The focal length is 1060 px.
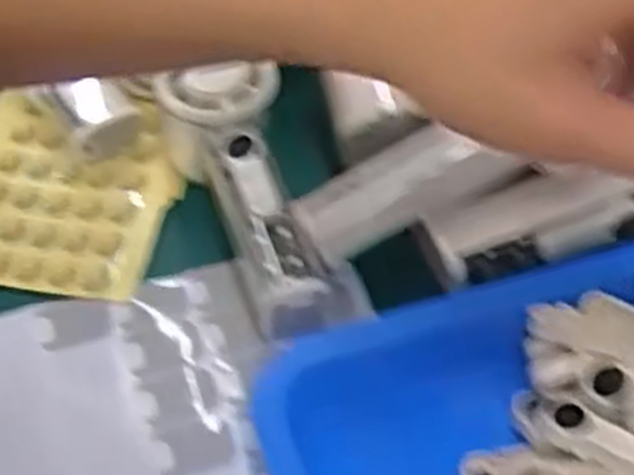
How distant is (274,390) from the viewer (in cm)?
43.3

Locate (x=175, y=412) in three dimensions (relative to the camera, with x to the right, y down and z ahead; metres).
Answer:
(-0.061, 0.076, 0.455)

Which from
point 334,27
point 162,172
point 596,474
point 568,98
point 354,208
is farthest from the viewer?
point 162,172

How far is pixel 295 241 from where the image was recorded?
1.583ft

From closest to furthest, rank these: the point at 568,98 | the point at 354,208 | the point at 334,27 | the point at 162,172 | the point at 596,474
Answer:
the point at 568,98 < the point at 334,27 < the point at 596,474 < the point at 354,208 < the point at 162,172

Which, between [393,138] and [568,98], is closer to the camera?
[568,98]

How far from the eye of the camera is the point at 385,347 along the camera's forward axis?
44.2 cm

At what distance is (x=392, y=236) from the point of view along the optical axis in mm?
482

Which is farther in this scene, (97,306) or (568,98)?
(97,306)

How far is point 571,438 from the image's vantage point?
1.375ft

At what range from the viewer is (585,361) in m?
0.44

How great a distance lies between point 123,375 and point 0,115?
7.25 inches

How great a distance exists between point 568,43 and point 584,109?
0.02 meters

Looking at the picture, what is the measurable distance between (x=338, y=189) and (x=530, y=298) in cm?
9.6

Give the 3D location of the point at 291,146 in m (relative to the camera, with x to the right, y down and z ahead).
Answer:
(-0.014, -0.050, 0.578)

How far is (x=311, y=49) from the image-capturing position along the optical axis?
0.34 m

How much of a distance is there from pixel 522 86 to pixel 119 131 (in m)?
0.29

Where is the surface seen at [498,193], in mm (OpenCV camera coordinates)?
(82, -20, 493)

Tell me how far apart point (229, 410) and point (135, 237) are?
0.11m

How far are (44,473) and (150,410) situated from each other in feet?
0.17

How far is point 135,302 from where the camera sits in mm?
493

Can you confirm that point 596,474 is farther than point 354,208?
No

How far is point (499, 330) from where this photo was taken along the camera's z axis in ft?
1.48
